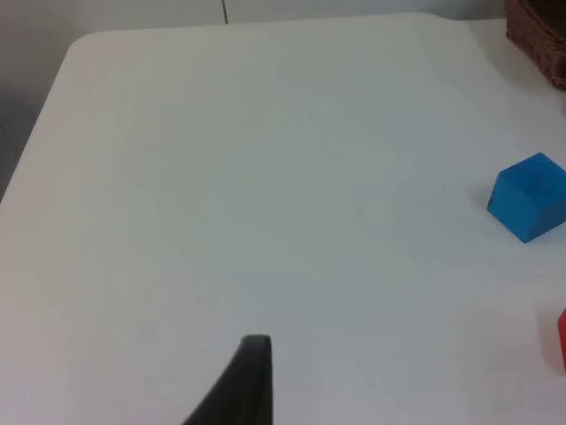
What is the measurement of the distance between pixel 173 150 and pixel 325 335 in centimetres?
27.9

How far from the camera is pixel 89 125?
2.083 ft

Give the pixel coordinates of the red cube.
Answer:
(563, 340)

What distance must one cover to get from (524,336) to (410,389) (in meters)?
0.10

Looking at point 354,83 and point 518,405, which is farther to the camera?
point 354,83

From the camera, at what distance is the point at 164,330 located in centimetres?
45.4

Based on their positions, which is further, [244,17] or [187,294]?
[244,17]

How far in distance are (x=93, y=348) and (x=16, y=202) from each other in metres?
0.20

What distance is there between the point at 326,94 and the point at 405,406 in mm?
381

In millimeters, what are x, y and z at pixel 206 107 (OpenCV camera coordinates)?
(-95, -136, 645)

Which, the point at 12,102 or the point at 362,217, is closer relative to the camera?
the point at 362,217

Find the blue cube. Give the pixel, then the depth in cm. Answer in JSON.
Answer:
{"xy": [530, 197], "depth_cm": 46.0}

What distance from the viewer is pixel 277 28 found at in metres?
0.75

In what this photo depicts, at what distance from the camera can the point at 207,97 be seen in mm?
656

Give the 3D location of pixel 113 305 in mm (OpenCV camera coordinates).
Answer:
(-149, 72, 472)

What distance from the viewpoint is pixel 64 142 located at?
61.6 cm

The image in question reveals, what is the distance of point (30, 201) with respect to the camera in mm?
559

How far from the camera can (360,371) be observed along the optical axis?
16.58 inches

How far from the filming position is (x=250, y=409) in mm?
80
